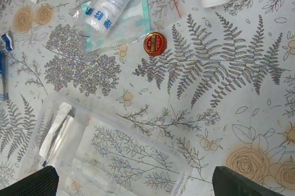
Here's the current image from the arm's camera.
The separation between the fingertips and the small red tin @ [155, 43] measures 20.6 centimeters.
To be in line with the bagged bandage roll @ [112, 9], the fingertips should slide 2.7 centimeters to the left.
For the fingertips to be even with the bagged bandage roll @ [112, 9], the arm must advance 22.6 centimeters.
